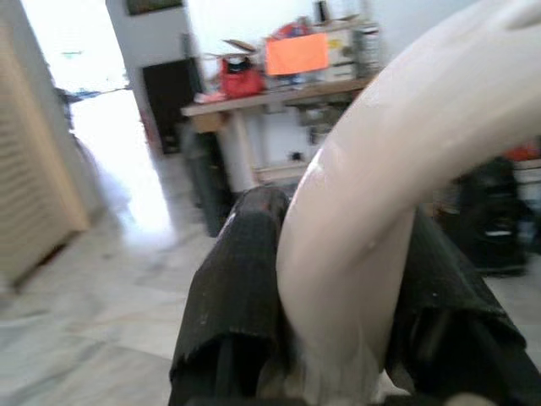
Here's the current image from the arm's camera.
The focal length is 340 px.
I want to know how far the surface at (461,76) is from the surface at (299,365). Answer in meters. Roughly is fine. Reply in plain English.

The actual distance between the surface at (461,76) and the surface at (299,365) is close to 0.06 meters.

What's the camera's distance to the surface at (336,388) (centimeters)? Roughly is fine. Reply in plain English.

In camera coordinates, the surface at (336,388) has a depth of 6 centimeters.

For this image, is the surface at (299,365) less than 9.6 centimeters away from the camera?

yes

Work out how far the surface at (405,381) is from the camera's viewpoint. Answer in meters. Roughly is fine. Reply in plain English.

From where the picture was taken, the surface at (405,381) is about 0.06 meters away.

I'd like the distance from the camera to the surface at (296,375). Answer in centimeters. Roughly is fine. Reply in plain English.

From the viewpoint of this photo, the surface at (296,375) is 6 centimeters away.

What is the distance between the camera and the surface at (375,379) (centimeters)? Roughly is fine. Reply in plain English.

The depth of the surface at (375,379) is 7 centimeters.

